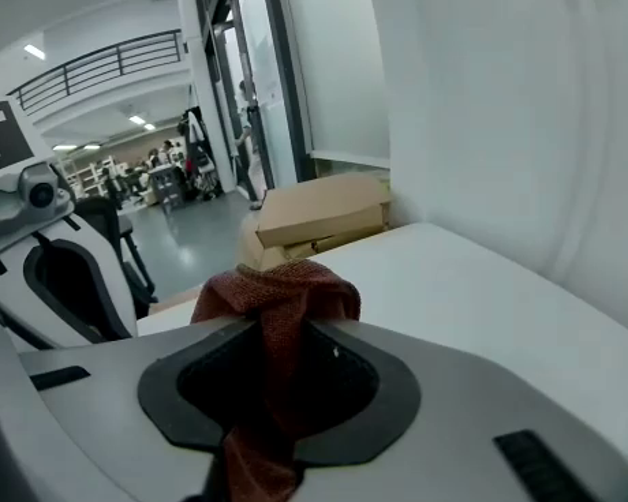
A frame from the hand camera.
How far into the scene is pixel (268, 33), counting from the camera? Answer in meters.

0.917 m

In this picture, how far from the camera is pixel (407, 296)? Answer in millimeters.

281 mm

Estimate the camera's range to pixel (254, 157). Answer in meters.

2.175 m

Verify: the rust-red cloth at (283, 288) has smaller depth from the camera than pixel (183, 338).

no

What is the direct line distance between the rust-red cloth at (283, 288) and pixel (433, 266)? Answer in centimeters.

30.0 cm

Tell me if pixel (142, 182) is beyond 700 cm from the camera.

no

